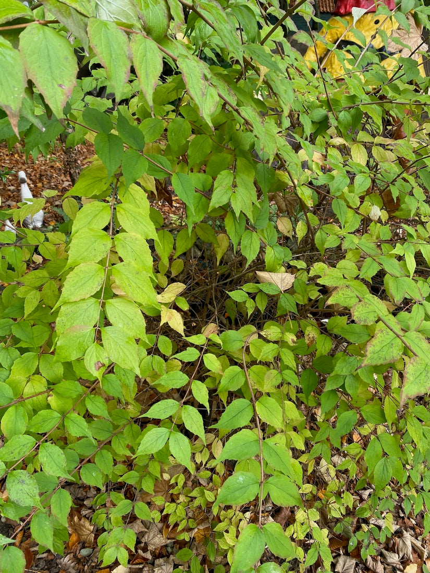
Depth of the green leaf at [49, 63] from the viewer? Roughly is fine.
about 46 centimeters

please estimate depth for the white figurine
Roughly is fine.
about 154 centimeters

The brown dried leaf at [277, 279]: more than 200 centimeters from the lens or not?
no

